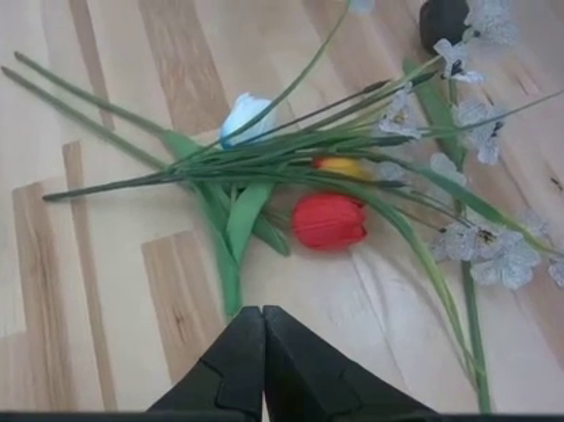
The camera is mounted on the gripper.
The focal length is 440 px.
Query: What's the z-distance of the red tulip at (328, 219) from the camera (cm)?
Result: I'd say 26.9 centimetres.
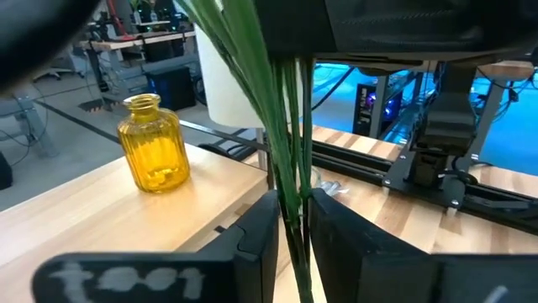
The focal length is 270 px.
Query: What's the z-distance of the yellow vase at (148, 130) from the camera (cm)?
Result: I'd say 26.6 centimetres.
